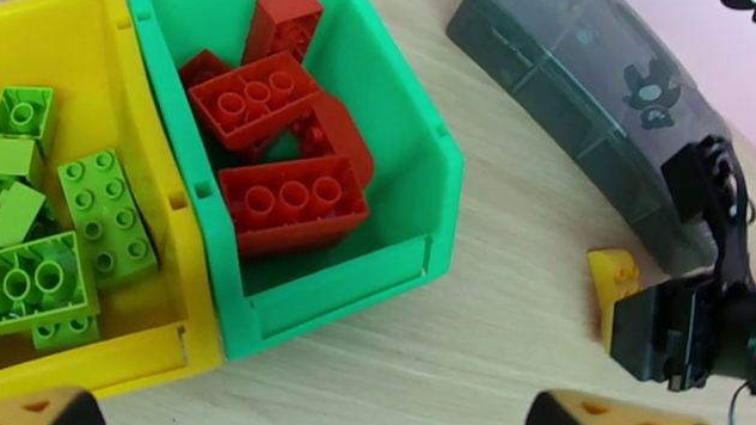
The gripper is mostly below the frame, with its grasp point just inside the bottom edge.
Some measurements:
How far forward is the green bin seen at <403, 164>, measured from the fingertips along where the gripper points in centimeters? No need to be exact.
Approx. 16 cm
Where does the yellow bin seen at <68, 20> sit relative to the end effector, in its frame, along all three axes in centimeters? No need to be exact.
Left 12 cm, up 5 cm, forward 17 cm
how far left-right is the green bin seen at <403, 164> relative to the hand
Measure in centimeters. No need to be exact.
Right 4 cm
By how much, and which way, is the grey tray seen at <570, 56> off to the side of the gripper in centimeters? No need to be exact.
Right 19 cm
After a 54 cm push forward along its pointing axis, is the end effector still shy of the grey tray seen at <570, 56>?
No
